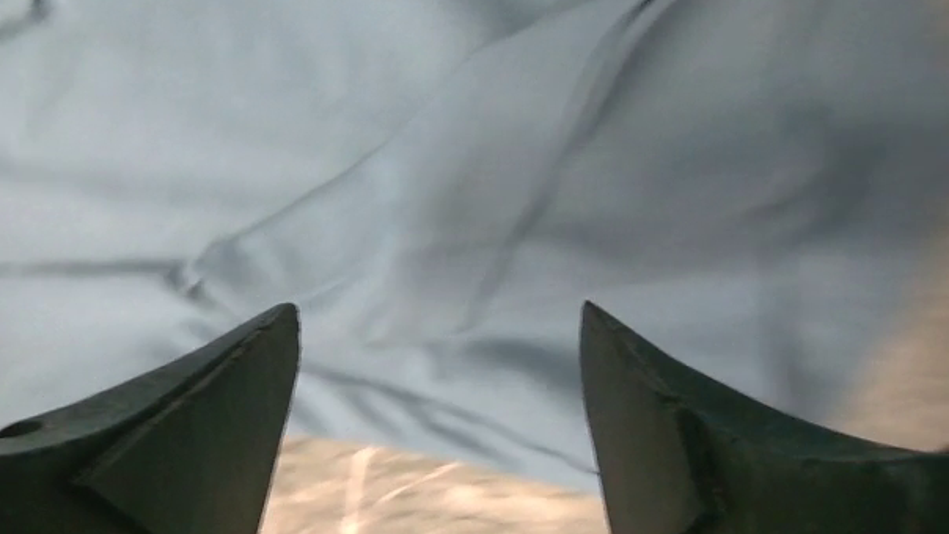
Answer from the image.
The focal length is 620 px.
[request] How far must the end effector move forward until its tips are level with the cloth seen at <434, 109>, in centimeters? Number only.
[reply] 8.5
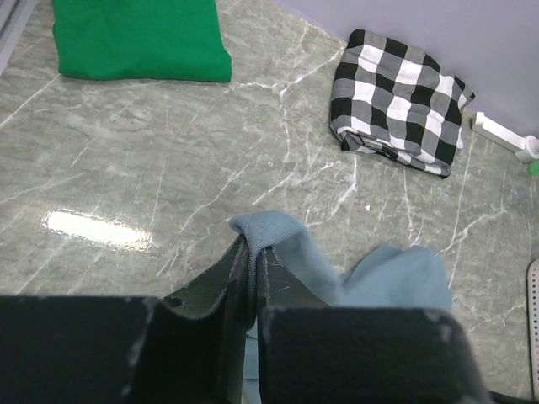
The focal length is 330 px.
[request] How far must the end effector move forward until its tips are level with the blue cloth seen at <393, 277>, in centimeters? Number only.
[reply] 15.6
